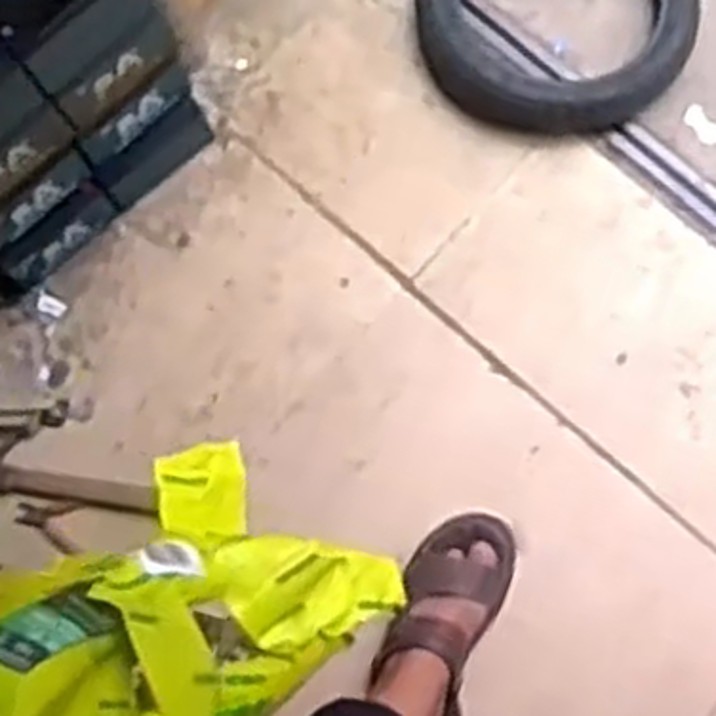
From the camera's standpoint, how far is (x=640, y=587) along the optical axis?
59.01 inches

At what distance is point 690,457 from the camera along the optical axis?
59.96 inches

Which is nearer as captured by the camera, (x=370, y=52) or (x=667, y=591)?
(x=667, y=591)

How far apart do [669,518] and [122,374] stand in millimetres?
669

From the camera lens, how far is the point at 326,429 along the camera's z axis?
61.23 inches

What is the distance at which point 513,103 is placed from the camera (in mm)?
1621

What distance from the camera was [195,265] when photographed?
1.624 meters

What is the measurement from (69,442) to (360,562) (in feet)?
2.659

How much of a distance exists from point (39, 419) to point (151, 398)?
0.134 m

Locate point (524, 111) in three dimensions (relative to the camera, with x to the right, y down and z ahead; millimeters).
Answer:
(205, -301, 1622)

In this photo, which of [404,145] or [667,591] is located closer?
[667,591]

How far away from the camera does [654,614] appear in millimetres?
1490

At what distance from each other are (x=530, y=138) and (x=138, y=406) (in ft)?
1.887

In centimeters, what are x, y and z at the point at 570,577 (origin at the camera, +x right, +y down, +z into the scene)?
(24.6, 25.5, 150.1)

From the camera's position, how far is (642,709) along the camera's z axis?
1464 mm

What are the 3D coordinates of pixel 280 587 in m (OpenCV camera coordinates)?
(-0.049, 0.146, 0.838)

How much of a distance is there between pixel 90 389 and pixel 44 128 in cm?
33.4

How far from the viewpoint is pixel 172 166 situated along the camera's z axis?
164.5 cm

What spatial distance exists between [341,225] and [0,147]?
428 millimetres

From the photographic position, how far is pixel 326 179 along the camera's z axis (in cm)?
165.6
